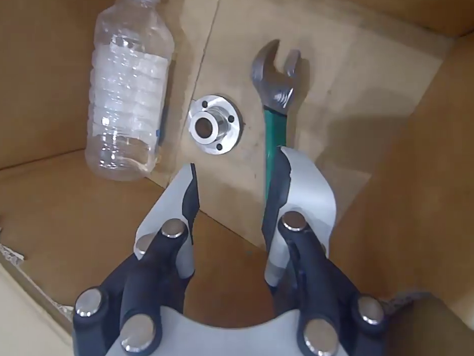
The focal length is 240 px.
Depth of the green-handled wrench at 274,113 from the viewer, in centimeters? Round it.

The depth is 18 centimeters.

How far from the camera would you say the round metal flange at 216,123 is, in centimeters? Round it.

The depth is 21 centimeters.

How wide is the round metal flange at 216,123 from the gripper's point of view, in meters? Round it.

Looks like 0.05 meters.

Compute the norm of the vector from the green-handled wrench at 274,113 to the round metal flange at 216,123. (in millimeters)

Approximately 56 millimeters.

